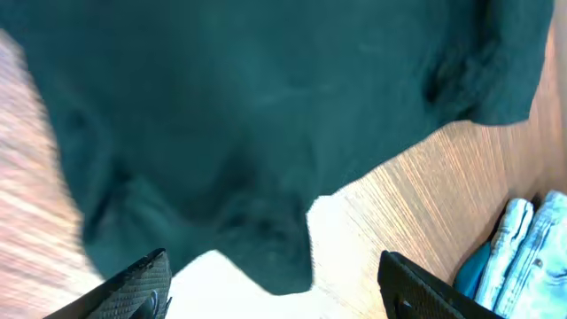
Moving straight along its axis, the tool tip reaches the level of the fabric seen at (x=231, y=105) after 2.8 inches.
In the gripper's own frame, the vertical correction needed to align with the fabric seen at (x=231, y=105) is 1.4 inches up.
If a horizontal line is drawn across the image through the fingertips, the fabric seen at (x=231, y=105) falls above it.
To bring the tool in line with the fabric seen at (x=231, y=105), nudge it left.
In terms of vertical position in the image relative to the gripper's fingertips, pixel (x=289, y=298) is further down.
